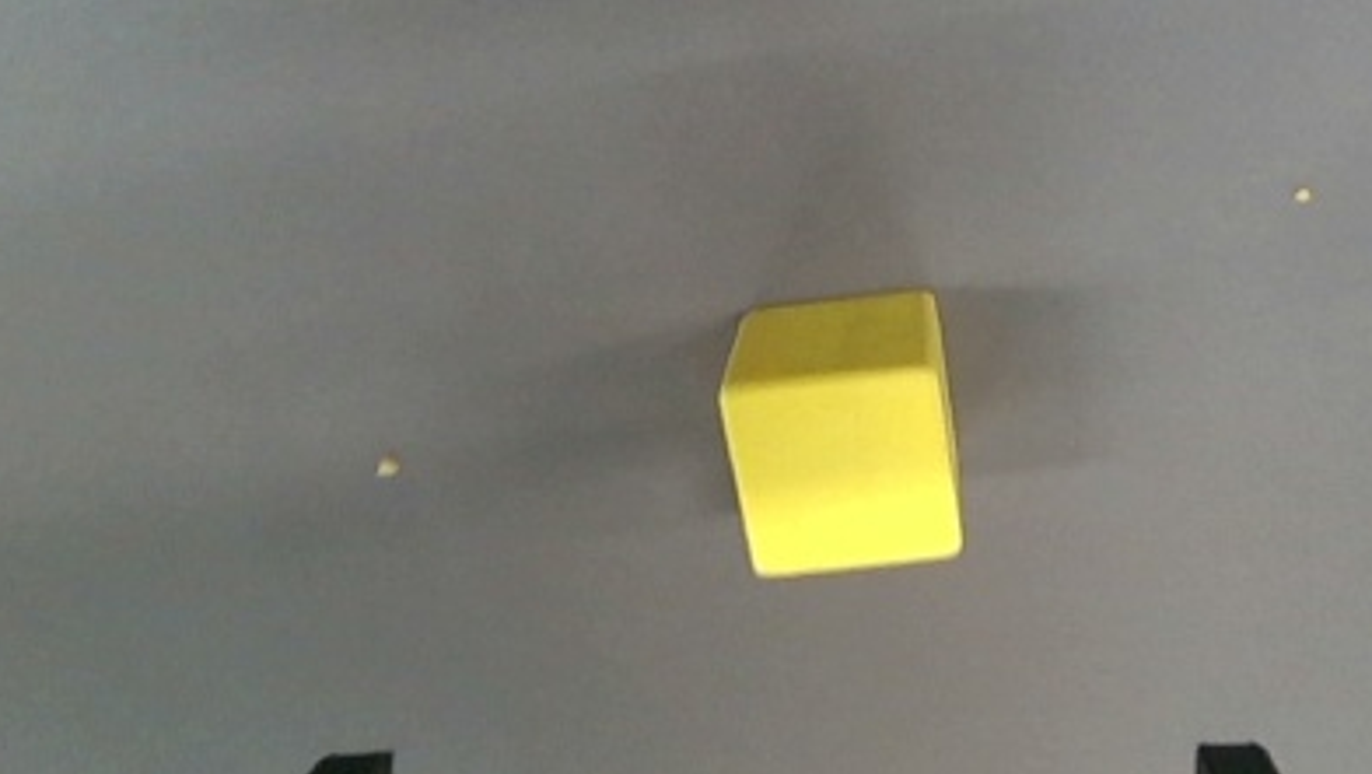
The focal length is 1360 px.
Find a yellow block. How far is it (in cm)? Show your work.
Pixel: (845, 439)
Opposite edges: (823, 298), (854, 570)
Size in pixels = sqrt((854 - 823)**2 + (570 - 298)**2) = 274 px
True size ~ 6.7 cm
Depth = focal length * true size / size in pixels = 1360 * 6.7 / 274 = 33.3 cm
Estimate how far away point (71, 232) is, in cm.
34.2
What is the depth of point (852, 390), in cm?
30.1
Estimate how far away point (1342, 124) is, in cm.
32.3
